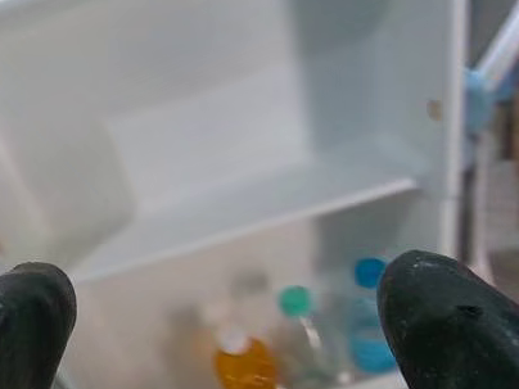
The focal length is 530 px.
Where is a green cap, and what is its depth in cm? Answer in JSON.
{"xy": [294, 299], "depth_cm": 50.3}
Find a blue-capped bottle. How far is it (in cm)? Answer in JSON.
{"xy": [371, 353], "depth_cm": 52.9}
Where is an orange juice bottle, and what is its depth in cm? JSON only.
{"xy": [246, 363], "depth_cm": 52.8}
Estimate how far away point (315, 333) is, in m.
0.54
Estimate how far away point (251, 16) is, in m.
0.38
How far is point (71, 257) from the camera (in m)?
0.44
